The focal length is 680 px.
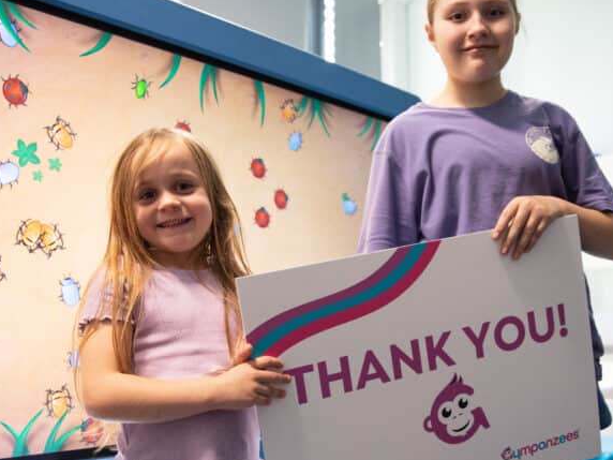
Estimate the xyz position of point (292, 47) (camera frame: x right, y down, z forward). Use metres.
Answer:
(-0.03, -0.40, 1.53)

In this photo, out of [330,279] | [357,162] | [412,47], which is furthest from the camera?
[412,47]

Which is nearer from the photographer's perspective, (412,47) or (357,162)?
(357,162)

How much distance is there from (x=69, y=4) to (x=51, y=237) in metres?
0.38

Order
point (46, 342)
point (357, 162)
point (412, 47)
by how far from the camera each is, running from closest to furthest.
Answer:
point (46, 342) < point (357, 162) < point (412, 47)

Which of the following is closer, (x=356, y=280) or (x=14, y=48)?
(x=356, y=280)

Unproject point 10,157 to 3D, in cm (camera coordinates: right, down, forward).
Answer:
(-47, -11, 107)

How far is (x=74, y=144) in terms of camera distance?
1.15 m

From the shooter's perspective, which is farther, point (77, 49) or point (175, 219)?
point (77, 49)

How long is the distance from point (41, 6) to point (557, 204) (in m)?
0.86

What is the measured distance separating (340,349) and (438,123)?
15.1 inches

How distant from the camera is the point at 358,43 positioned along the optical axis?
9.72 ft

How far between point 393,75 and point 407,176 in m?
4.64

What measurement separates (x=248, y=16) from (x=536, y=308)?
131 inches

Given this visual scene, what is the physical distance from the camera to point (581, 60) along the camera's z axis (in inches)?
185

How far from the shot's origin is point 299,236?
5.02ft

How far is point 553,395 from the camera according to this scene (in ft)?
2.94

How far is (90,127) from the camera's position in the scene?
118 centimetres

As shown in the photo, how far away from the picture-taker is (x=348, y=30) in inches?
132

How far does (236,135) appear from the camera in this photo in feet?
4.61

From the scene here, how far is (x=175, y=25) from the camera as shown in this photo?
1.27m

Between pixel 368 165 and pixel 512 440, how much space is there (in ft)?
3.23

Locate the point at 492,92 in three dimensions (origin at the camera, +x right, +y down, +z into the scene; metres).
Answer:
(0.27, -0.20, 1.02)
